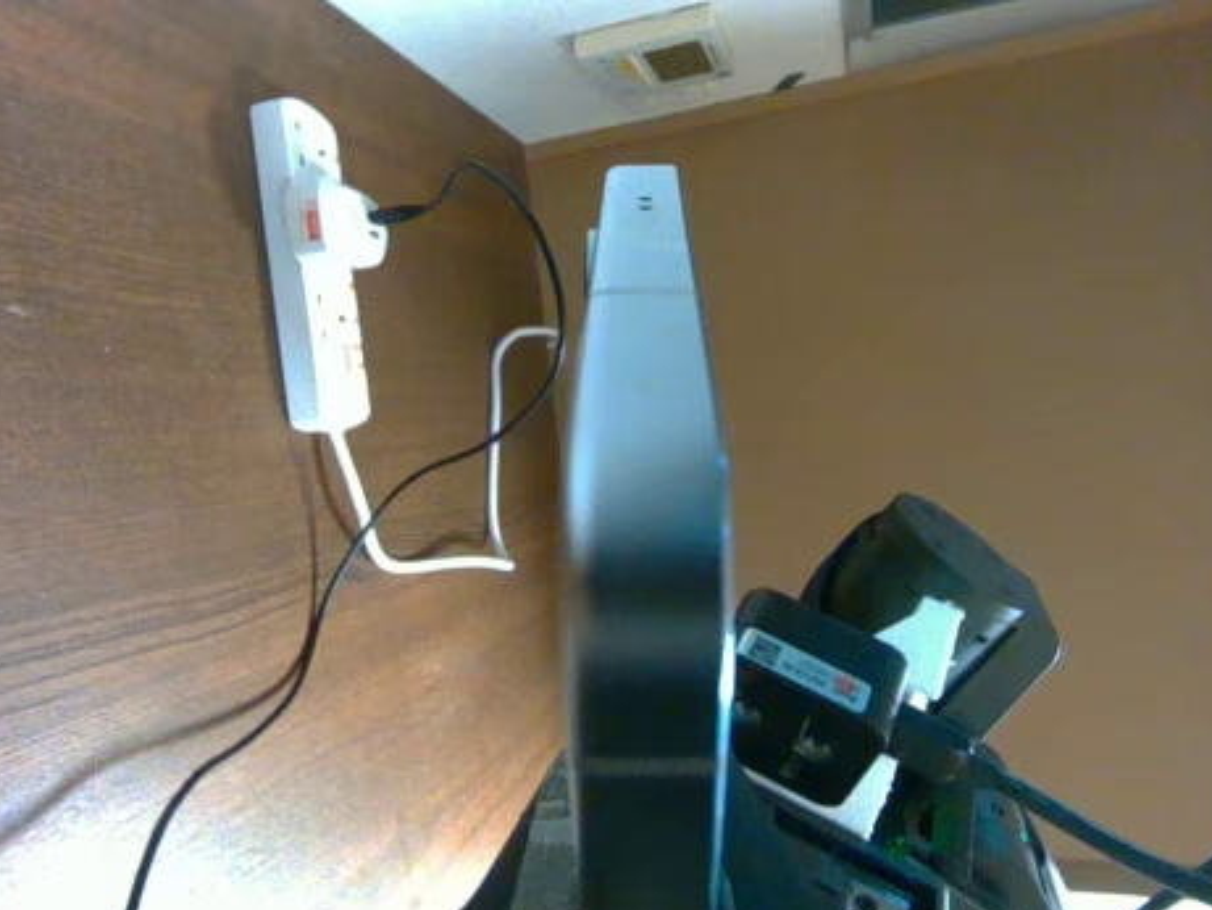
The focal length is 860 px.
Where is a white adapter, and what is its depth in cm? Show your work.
Location: (327, 240)
Edge pixels: (308, 105), (349, 426)
Apparent size = sqrt((349 - 308)^2 + (426 - 105)^2) = 324 px
Actual size ≈ 20.4 cm
Distance from the camera = focal length * actual size / apparent size = 860 * 20.4 / 324 = 54.1 cm
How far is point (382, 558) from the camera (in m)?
0.611
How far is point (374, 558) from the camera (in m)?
0.607
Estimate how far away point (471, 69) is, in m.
0.760
